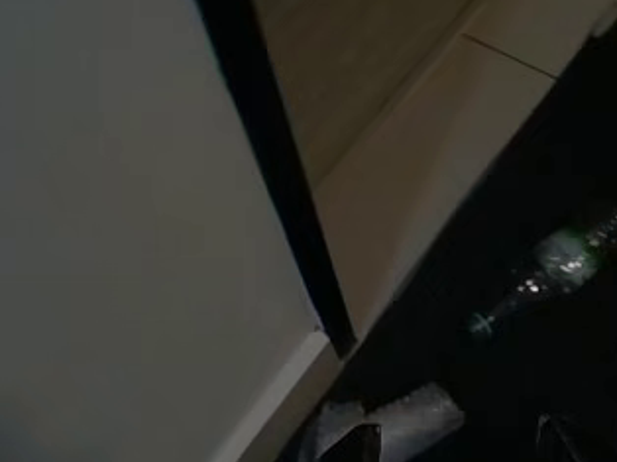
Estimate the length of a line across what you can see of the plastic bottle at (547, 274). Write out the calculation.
Actual size: about 4.9 cm
Opposite edges: (530, 256), (565, 293)
Size in the image = sqrt((565 - 530)^2 + (293 - 256)^2) = 51 px
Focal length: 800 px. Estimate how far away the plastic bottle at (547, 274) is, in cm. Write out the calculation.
Depth = focal length * actual size / size in the image = 800 * 4.9 / 51 = 76.9 cm
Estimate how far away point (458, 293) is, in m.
0.793
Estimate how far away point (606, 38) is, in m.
0.909
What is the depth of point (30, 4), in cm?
29.1
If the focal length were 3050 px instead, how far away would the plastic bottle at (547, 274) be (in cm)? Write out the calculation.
Depth = focal length * actual size / size in the image = 3050 * 4.9 / 51 = 293.0 cm
